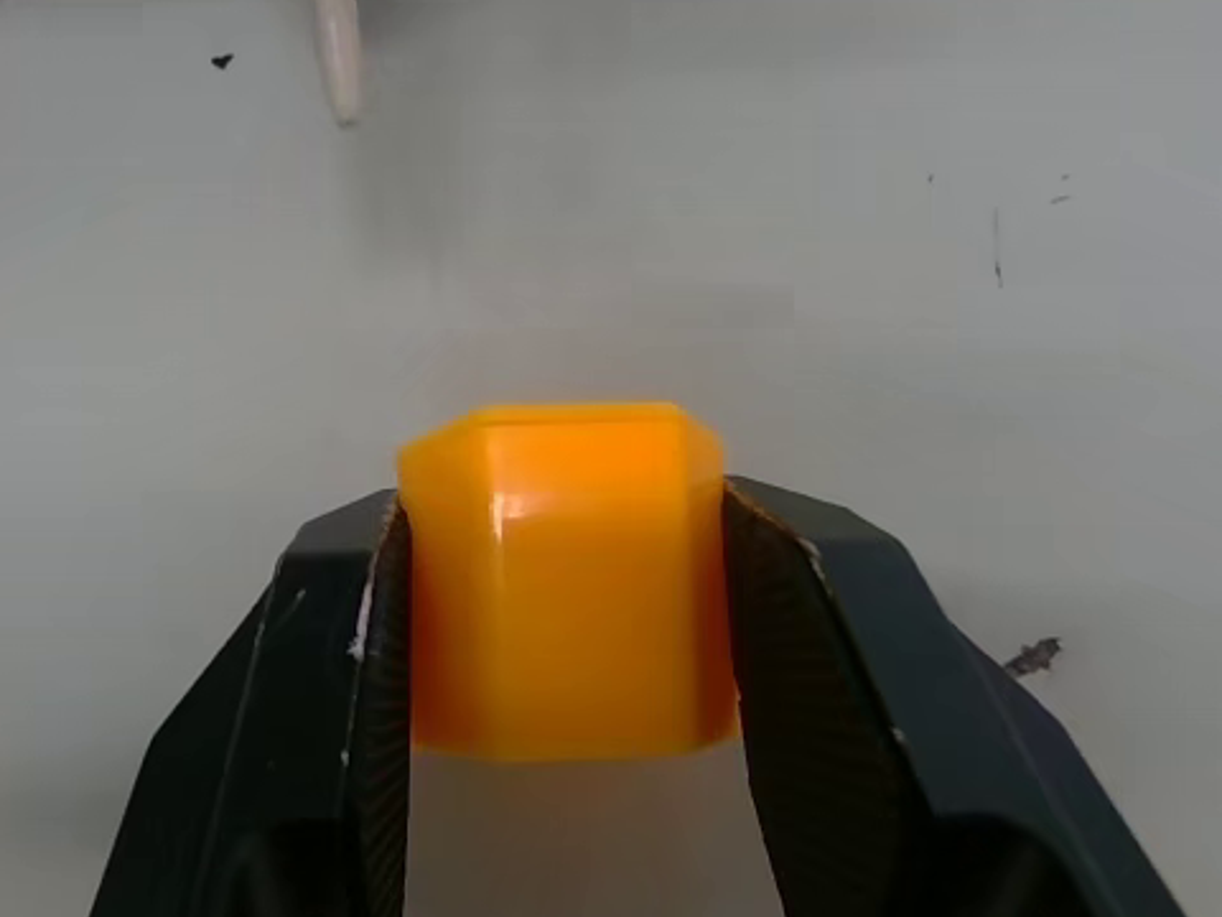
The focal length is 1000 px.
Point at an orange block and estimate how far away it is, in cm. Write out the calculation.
Pixel: (566, 526)
Edges: (558, 407), (577, 758)
Size in the image = √((577 − 558)² + (758 − 407)²) = 352 px
Real size ≈ 3.0 cm
Distance = focal length × real size / size in the image = 1000 × 3.0 / 352 = 8.5 cm
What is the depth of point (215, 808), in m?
0.060
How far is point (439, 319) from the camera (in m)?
0.116
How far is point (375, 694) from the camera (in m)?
0.070
